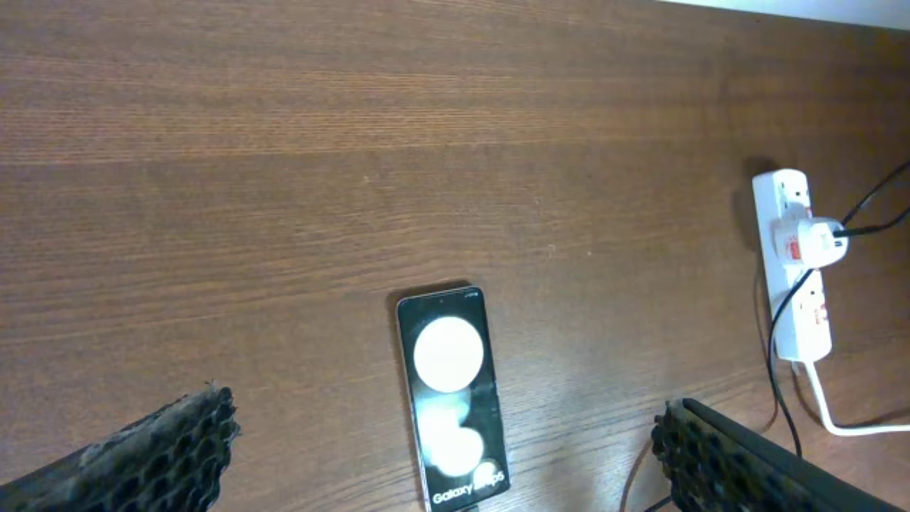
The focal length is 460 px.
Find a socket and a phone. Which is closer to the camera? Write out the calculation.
Socket: at (782, 185), depth: about 49.1 cm
Phone: at (457, 414), depth: about 35.1 cm
Comparison: 35.1 < 49.1
Closer: phone
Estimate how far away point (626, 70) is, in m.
0.453
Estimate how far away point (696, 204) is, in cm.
47.4
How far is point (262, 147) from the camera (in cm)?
32.0
